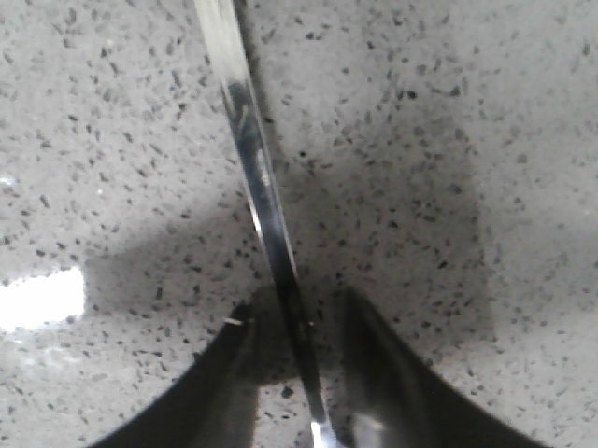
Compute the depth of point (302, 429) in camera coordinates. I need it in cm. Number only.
13.2
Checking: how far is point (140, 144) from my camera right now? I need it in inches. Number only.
4.4
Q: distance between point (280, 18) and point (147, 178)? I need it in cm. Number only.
5.1
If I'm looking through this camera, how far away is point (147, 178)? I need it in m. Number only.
0.115
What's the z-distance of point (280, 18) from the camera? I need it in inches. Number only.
4.3
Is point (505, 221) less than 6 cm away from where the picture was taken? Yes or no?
No.
